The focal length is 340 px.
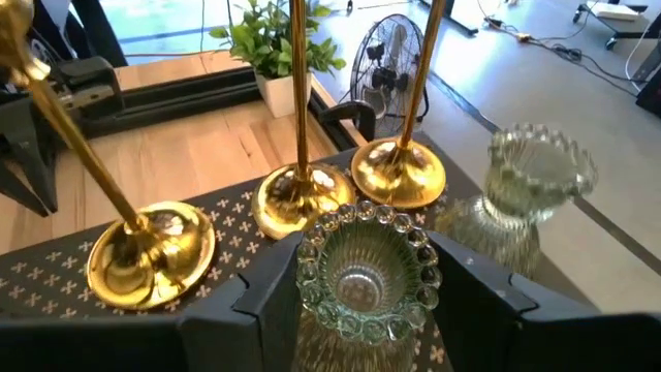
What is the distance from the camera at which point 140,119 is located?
1.557 feet

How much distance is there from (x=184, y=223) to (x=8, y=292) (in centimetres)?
9.4

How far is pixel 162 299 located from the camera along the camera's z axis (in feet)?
0.57

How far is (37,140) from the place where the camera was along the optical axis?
243 mm

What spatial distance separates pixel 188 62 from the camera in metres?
0.60

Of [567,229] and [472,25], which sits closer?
[567,229]

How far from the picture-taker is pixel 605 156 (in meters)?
1.76

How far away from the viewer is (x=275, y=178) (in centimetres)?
22.0

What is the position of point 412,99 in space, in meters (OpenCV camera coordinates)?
(0.044, -0.050, 0.194)

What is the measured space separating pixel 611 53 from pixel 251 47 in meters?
3.18

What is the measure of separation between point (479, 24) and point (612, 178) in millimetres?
1762

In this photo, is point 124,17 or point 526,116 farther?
point 124,17

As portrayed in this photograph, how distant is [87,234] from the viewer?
0.20 m

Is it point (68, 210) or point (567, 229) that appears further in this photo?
point (567, 229)

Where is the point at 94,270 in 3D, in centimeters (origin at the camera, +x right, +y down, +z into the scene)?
(-12.9, 4.4, 17.8)

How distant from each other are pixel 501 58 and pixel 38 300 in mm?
2846

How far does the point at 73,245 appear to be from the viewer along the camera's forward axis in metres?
0.20

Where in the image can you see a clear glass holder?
(532,169)
